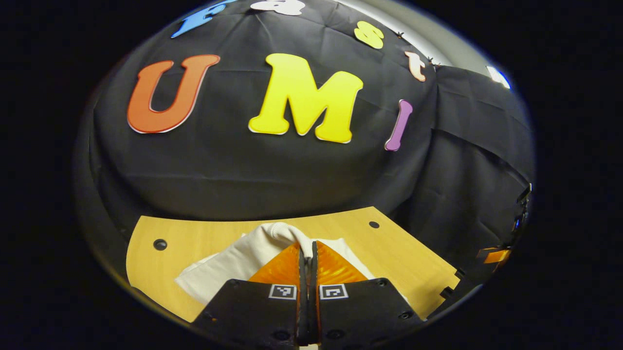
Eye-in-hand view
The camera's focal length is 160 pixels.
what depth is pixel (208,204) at approx. 43.3 cm
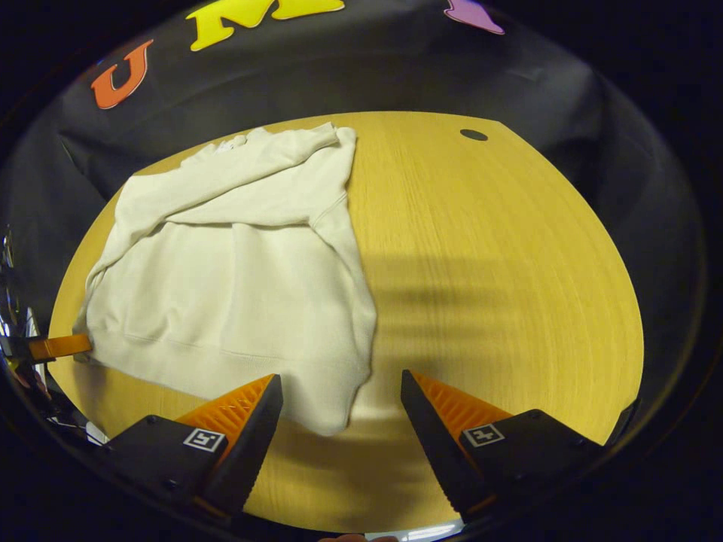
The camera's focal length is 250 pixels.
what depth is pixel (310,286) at approx. 18.0 cm
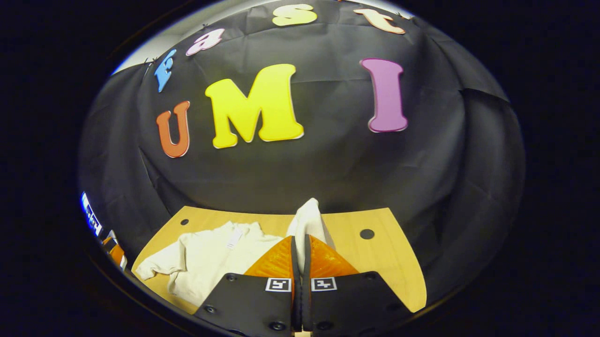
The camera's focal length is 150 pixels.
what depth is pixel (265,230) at approx. 53.7 cm
